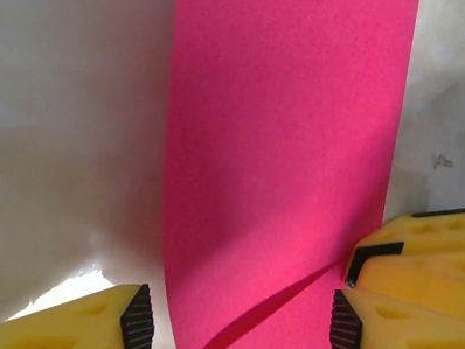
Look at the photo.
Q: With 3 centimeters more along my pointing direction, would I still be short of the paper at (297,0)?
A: yes
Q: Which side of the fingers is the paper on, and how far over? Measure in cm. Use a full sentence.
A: Laterally, the paper lies away from the gripper tips by 1.4 centimeters to the right.
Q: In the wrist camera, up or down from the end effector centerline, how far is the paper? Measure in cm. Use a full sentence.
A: Viewed through the wrist-mounted camera, the paper is displaced vertically from the gripper's boresight by 5.2 centimeters up.
